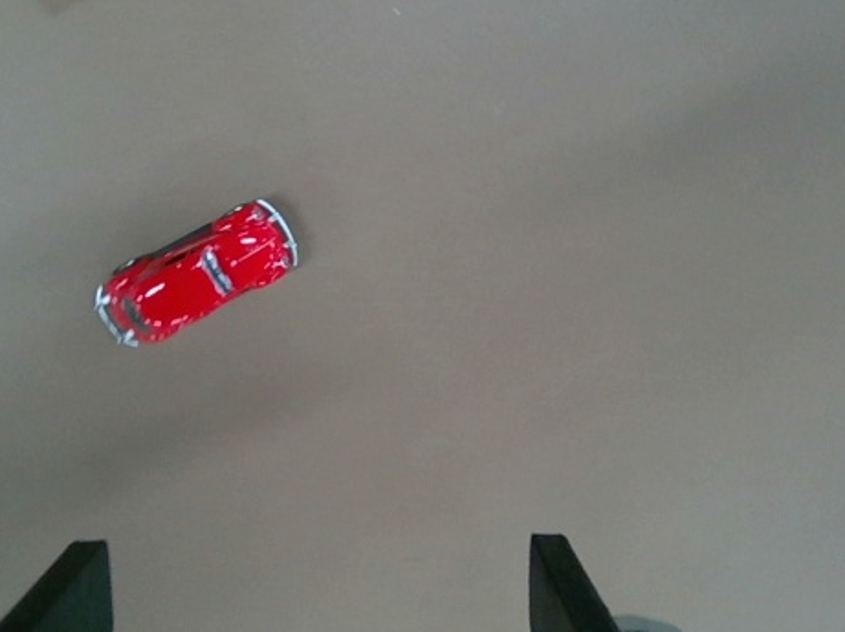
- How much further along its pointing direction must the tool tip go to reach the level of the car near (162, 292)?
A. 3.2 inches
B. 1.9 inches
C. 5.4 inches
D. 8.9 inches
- D.
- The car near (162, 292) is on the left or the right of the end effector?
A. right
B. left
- B.
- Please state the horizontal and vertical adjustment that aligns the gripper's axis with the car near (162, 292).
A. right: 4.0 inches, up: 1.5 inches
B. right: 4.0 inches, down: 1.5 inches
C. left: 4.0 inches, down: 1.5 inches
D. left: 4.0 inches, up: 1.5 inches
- D.
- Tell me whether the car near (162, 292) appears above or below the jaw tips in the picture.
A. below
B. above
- B.
